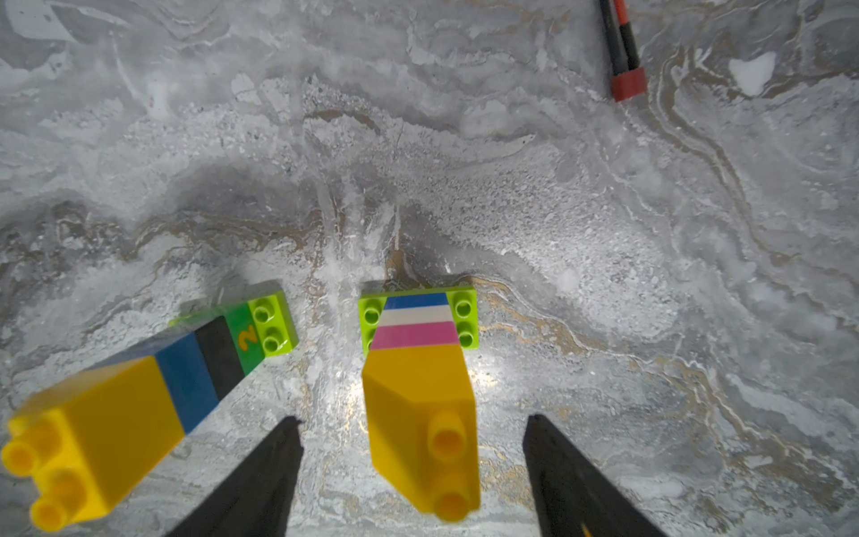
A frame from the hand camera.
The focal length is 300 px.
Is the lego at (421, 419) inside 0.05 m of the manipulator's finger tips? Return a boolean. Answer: true
